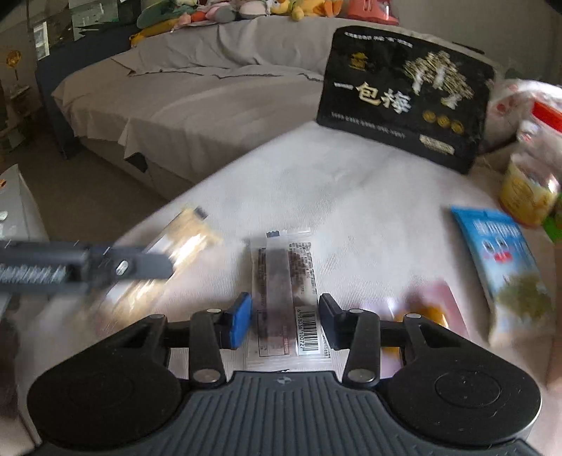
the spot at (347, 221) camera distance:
9.0 in
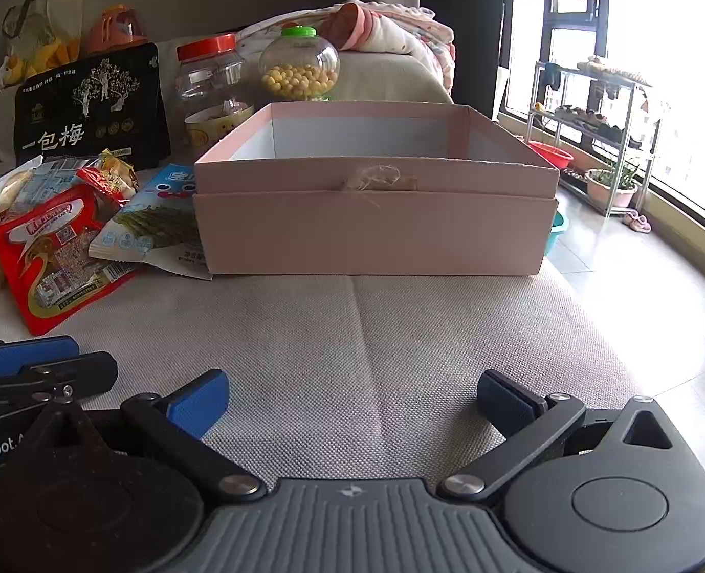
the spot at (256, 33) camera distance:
17.2 in
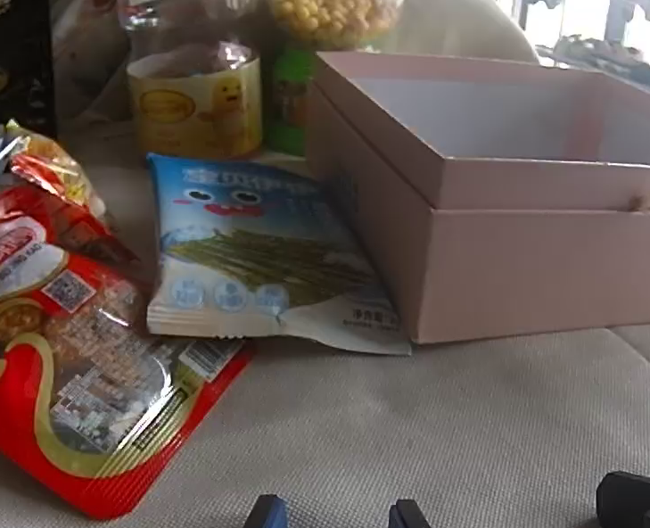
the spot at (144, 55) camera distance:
15.1 in
